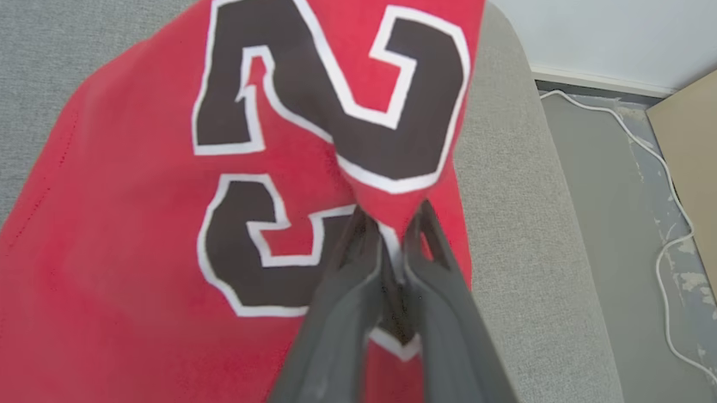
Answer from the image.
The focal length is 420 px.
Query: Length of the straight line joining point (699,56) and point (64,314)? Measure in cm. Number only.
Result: 107.9
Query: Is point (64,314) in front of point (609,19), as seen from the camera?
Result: yep
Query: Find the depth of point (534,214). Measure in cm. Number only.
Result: 33.6
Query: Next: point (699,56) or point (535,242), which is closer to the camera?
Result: point (535,242)
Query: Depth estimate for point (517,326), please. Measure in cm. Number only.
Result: 29.5
